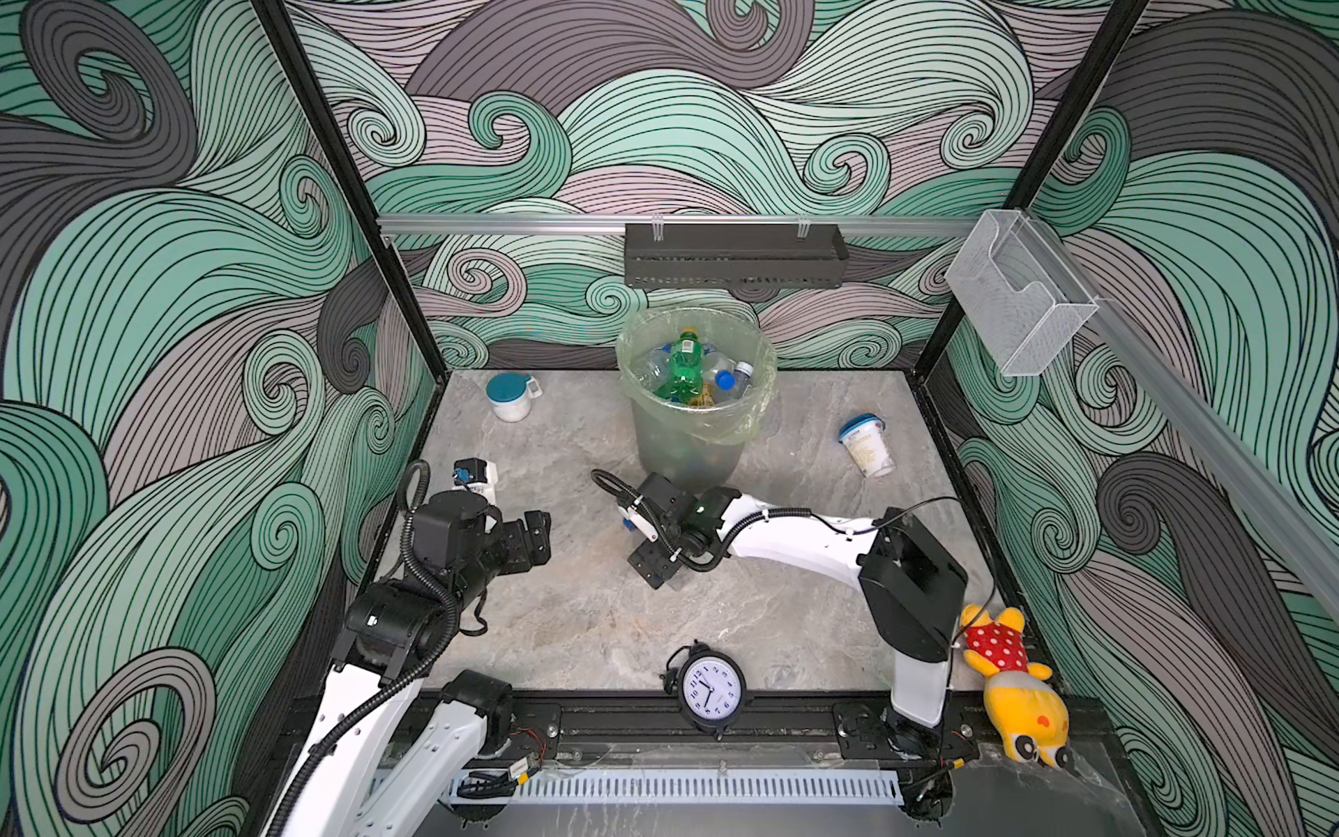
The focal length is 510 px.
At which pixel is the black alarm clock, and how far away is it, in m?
(708, 687), 0.766 m
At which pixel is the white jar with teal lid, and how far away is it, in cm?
(510, 394), 108.4 cm
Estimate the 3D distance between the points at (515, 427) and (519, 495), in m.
0.173
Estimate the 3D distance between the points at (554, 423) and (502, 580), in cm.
36.6
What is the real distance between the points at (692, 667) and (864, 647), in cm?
28.9
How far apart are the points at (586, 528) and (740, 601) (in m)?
0.314
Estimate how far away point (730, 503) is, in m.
0.625
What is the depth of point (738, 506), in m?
0.618
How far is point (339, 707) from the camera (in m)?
0.415
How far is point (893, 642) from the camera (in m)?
0.508
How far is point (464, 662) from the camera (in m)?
0.814
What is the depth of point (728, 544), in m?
0.586
